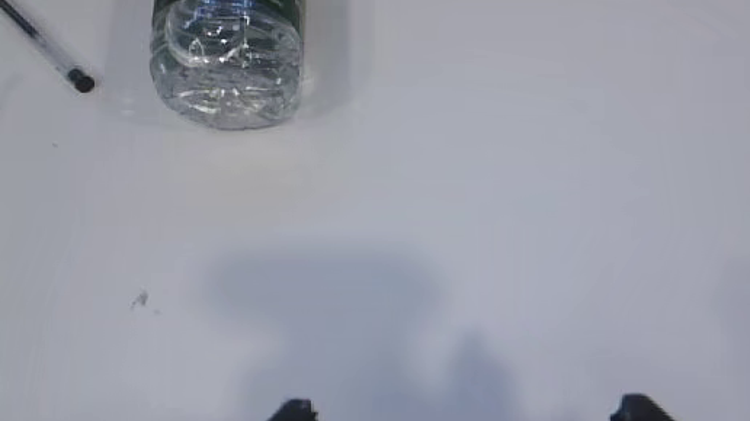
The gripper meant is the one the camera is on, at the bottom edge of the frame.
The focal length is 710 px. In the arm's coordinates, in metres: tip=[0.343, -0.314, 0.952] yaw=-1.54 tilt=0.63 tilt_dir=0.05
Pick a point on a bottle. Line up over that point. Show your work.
Bottle: pixel (228, 7)
Where the gripper would land: (460, 414)
Error right in the image ≈ -0.090 m
Error up in the image ≈ 0.160 m
Image right, in the arm's axes = (cos(yaw), sin(yaw)) = (cos(-1.54), sin(-1.54)) = (0.031, -1.000)
Image up, in the arm's axes = (-sin(yaw), cos(yaw)) = (1.000, 0.031)
Move = error right · image right + error up · image up = -0.090 · (0.031, -1.000) + 0.160 · (1.000, 0.031) = (0.157, 0.095) m
Target = tip + move = (0.343, -0.314) + (0.157, 0.095) = (0.500, -0.219) m
Distance to move = √(0.157² + 0.095²) = 0.184 m
Lined up to begin with (within 0.02 m)? 0.184 ≥ 0.02, so no
